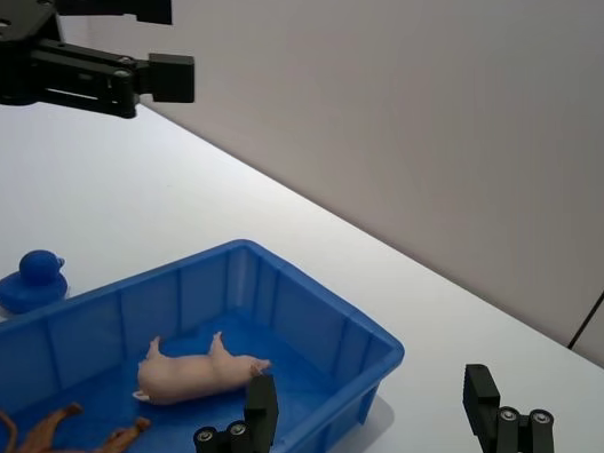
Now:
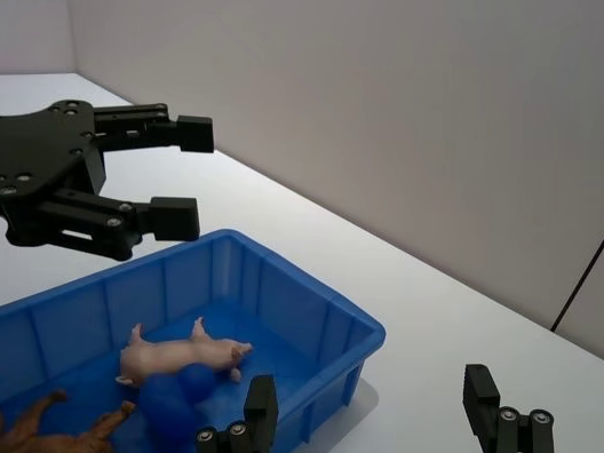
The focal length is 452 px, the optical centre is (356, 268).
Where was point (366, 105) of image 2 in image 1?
[384, 115]
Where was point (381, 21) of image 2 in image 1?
[402, 30]
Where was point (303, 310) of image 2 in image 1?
[319, 324]
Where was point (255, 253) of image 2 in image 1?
[272, 265]
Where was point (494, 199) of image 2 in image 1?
[513, 213]
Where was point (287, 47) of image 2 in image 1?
[305, 54]
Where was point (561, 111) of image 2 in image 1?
[585, 126]
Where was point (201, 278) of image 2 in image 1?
[216, 288]
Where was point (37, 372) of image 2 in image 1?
[50, 383]
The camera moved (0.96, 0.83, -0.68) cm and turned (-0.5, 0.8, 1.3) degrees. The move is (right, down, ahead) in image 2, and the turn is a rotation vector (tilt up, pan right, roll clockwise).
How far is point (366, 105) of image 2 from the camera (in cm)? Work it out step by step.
In image 1: (384, 115)
Lens distortion: small
Corrected for the turn = (384, 115) rotated by (0.5, -0.8, -1.3) degrees = (374, 110)
Shift in x = 374 - 366 = 8 px, too small to triangulate
Depth ≈ 54.4 cm
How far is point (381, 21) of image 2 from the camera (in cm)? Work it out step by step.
In image 1: (402, 30)
Lens distortion: small
Corrected for the turn = (402, 30) rotated by (0.5, -0.8, -1.3) degrees = (390, 24)
Shift in x = 390 - 381 = 9 px, too small to triangulate
Depth ≈ 49.5 cm
